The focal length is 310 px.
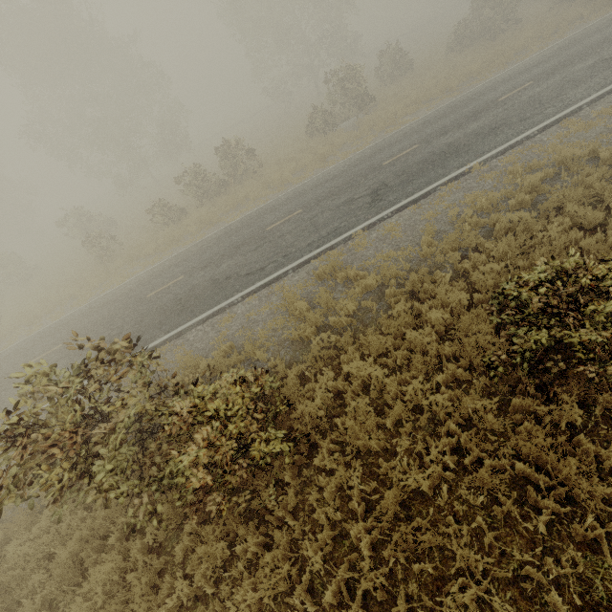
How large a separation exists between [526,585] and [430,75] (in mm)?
29192

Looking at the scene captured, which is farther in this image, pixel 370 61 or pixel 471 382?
pixel 370 61

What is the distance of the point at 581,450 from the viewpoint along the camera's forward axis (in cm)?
410

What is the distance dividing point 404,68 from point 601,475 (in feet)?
103

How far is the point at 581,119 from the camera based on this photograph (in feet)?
33.4

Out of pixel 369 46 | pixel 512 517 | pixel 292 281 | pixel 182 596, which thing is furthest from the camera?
pixel 369 46

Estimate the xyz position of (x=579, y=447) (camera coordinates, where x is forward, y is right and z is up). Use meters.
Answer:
(4.25, 3.79, -1.96)

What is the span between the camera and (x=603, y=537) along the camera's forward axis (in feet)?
11.3

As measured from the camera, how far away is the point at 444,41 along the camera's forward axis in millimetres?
29547

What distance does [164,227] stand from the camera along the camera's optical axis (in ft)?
69.4

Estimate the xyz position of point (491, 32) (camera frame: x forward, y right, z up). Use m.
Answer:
(22.48, 13.67, 20.13)

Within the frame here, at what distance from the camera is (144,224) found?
23500mm

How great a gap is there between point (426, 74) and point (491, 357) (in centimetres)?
2775

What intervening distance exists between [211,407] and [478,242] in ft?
23.4

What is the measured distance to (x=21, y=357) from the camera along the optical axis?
13742mm

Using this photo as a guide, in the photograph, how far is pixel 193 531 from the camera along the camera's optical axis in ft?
17.8

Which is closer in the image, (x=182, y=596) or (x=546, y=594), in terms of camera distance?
(x=546, y=594)

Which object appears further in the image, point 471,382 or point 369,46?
point 369,46

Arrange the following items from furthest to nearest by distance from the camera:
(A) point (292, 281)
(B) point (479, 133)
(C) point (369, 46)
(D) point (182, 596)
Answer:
(C) point (369, 46)
(B) point (479, 133)
(A) point (292, 281)
(D) point (182, 596)

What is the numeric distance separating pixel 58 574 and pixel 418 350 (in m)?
7.75

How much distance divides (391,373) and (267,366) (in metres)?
3.05

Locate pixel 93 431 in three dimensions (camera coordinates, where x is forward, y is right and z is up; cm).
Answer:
(491, -341, -202)

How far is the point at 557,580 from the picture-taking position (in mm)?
3514
